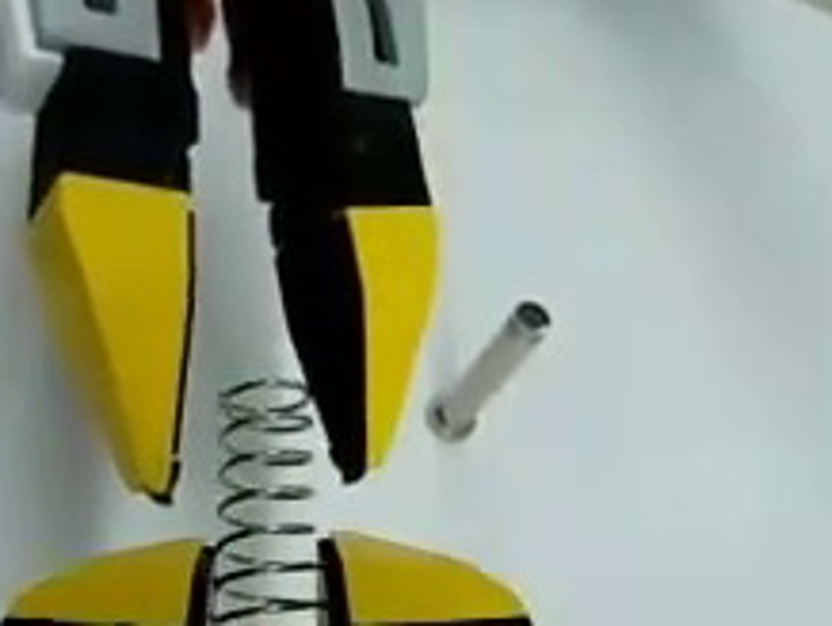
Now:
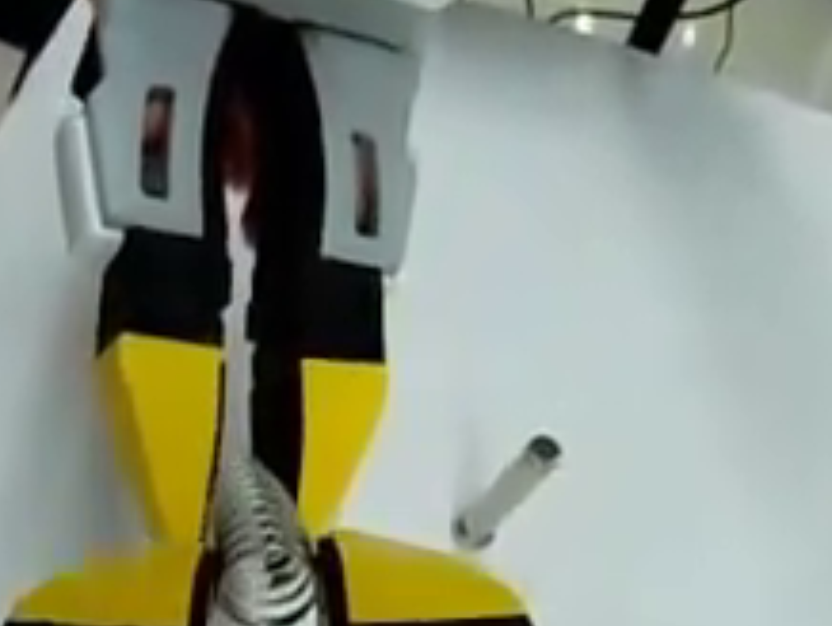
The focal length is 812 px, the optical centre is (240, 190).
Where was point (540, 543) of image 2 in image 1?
[532, 430]
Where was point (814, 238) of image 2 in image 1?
[790, 119]
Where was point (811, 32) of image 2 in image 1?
out of view
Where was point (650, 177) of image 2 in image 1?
[618, 53]
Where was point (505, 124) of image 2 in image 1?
out of view
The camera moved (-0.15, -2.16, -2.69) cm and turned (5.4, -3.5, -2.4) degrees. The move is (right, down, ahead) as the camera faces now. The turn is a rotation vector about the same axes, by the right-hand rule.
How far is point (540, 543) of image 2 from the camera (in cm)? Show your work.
Match in image 1: (532, 430)
Lens distortion: too large to triangulate
Depth by eye ~ 26.0 cm
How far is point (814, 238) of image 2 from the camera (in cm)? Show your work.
Match in image 1: (790, 119)
Lens distortion: too large to triangulate
Depth by eye ~ 44.1 cm
